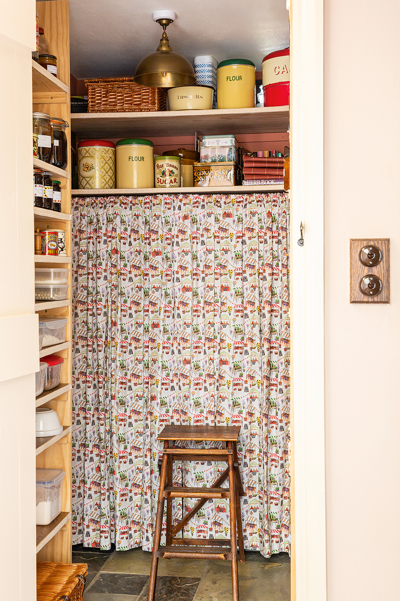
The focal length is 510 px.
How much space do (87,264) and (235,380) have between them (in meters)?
1.08

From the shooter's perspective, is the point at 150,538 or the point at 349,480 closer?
the point at 349,480

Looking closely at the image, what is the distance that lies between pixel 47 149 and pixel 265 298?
139 cm

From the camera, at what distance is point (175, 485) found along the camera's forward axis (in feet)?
9.82

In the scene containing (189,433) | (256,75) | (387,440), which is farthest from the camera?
(256,75)

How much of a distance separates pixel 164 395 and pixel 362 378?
2.02 meters

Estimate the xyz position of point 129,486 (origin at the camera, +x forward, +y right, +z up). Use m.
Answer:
(2.96, -0.40, -1.07)

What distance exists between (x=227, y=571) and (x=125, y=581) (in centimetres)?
55

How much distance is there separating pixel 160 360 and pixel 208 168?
1119 mm

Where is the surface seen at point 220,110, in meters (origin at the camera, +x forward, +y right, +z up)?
(2.75, 0.11, 1.01)

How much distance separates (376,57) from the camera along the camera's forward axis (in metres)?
1.04

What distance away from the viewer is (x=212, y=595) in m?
2.56

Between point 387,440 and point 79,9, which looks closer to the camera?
point 387,440

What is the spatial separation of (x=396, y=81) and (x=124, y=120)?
83.0 inches

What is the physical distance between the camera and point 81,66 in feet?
10.4

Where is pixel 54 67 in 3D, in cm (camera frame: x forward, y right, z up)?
(221, -62, 100)

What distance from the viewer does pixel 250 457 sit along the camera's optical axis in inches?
115

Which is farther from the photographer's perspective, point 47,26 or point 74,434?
point 74,434

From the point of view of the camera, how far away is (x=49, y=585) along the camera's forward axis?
6.82 ft

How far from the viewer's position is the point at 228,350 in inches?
115

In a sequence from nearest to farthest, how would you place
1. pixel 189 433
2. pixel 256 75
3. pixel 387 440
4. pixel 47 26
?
1. pixel 387 440
2. pixel 47 26
3. pixel 189 433
4. pixel 256 75

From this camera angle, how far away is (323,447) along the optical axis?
1.05 metres

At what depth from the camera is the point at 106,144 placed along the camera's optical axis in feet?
9.58
